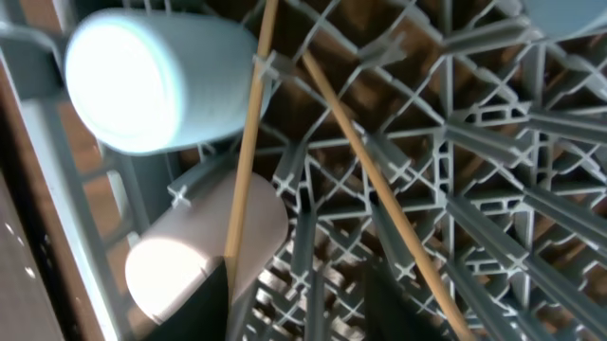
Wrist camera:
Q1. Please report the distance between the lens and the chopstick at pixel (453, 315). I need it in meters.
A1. 0.136 m.

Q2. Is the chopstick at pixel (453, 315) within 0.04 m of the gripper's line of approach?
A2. No.

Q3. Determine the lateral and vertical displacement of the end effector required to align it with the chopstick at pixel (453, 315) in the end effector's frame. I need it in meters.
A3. Right: 0.068 m, down: 0.045 m.

